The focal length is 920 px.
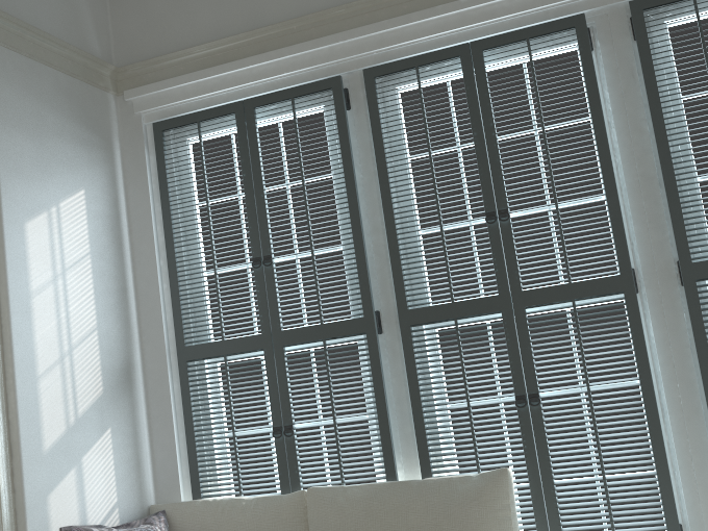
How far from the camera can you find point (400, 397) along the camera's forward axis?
138 inches

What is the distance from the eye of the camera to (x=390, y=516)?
3.30 m

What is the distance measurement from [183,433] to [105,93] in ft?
4.85

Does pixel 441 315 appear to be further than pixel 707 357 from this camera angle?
Yes

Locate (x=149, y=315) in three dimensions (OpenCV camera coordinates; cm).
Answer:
(-86, 21, 387)

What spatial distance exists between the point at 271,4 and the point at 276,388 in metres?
1.57

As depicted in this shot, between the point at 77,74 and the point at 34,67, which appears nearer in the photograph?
the point at 34,67

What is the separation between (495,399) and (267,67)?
1.61 metres

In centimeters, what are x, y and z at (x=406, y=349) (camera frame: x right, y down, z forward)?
(20, 31, 346)

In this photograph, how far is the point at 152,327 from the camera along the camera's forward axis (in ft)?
12.7

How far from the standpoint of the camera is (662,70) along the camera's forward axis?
3.30 metres

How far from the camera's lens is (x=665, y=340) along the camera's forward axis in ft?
10.5

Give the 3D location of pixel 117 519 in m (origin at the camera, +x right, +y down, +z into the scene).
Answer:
(-0.90, 0.96, 3.51)

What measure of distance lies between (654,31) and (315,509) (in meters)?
2.12

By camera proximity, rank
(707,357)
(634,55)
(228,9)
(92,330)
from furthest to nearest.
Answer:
(228,9) → (92,330) → (634,55) → (707,357)

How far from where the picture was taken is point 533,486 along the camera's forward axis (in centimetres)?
327

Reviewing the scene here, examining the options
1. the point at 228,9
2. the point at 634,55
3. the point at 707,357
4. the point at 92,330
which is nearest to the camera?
the point at 707,357

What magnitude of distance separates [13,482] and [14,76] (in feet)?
4.75

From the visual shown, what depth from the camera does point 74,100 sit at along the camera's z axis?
12.2 ft

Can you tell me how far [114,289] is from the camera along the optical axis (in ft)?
12.3

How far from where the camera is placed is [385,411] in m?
3.47

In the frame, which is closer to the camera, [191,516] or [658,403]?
[658,403]

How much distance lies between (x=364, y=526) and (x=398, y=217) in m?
1.16
